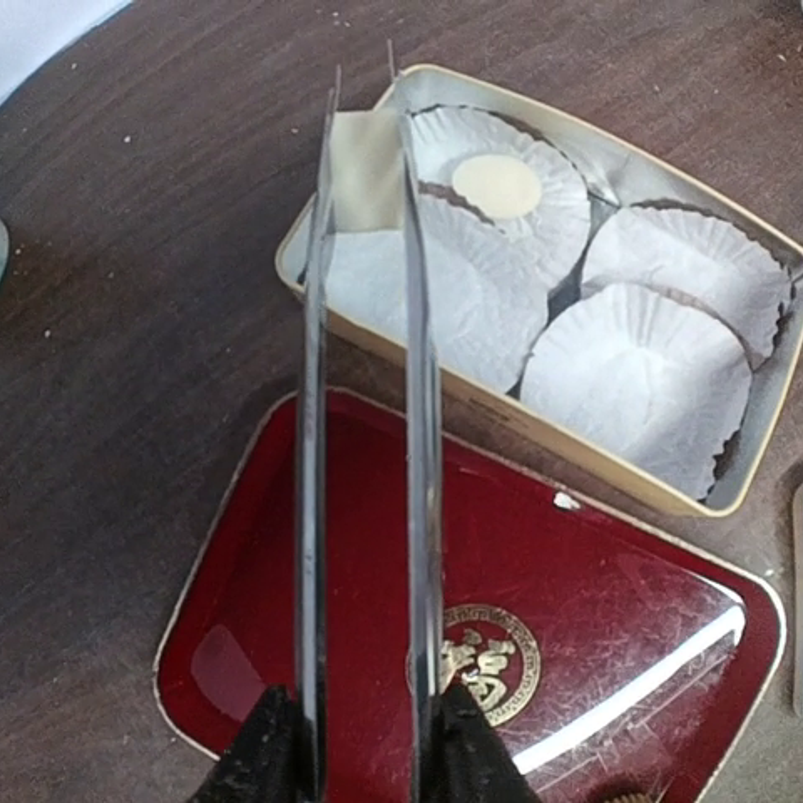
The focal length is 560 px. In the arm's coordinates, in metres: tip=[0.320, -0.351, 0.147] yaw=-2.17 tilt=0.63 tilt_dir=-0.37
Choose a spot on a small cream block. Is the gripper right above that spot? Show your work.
Small cream block: pixel (499, 184)
Where the gripper would land: (418, 608)
Gap right in the picture ≈ 0.040 m
Gap up in the picture ≈ 0.175 m
Picture right, in the arm's axes = (cos(yaw), sin(yaw)) = (cos(-2.17), sin(-2.17)) = (-0.564, -0.826)
Picture up, in the arm's axes = (-sin(yaw), cos(yaw)) = (0.826, -0.564)
Move = gap right * picture right + gap up * picture up = 0.040 * (-0.564, -0.826) + 0.175 * (0.826, -0.564) = (0.122, -0.132) m
Target = tip + move = (0.320, -0.351) + (0.122, -0.132) = (0.442, -0.483) m
Length of the move = sqrt(0.122^2 + (-0.132)^2) = 0.180 m
Lined up (within 0.02 m)? 0.180 >= 0.02, so no
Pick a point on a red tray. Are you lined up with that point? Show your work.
Red tray: pixel (618, 651)
Where the gripper would land: (418, 608)
Gap right in the picture ≈ 0.084 m
Gap up in the picture ≈ -0.022 m
Picture right, in the arm's axes = (cos(yaw), sin(yaw)) = (cos(-2.17), sin(-2.17)) = (-0.564, -0.826)
Picture up, in the arm's axes = (-sin(yaw), cos(yaw)) = (0.826, -0.564)
Move = gap right * picture right + gap up * picture up = 0.084 * (-0.564, -0.826) + (-0.022) * (0.826, -0.564) = (-0.066, -0.057) m
Target = tip + move = (0.320, -0.351) + (-0.066, -0.057) = (0.254, -0.408) m
Length of the move = sqrt((-0.066)^2 + (-0.057)^2) = 0.087 m
Lined up (within 0.02 m)? 0.087 >= 0.02, so no
